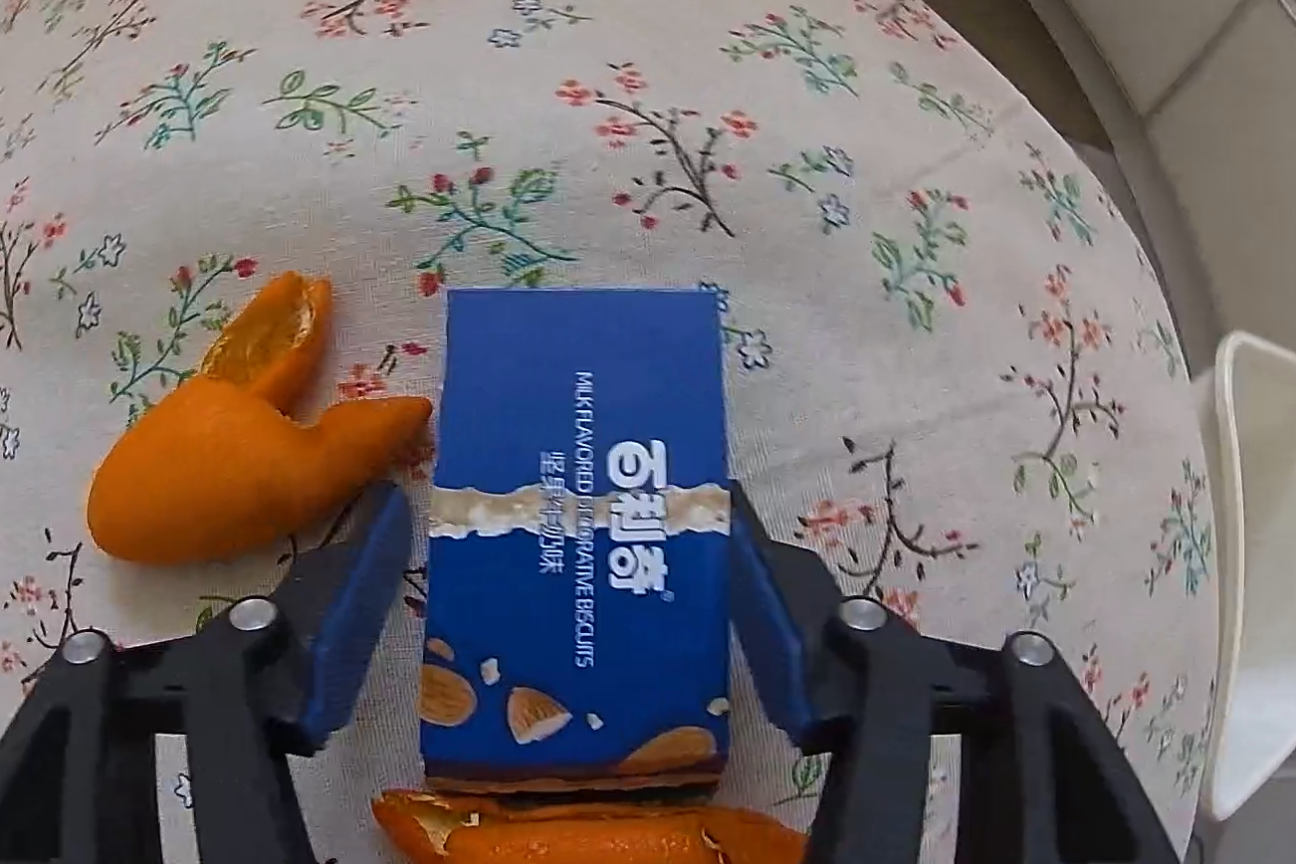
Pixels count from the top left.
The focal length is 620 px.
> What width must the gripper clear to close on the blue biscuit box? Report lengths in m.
approx. 0.053 m
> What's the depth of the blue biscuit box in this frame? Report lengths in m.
approx. 0.099 m
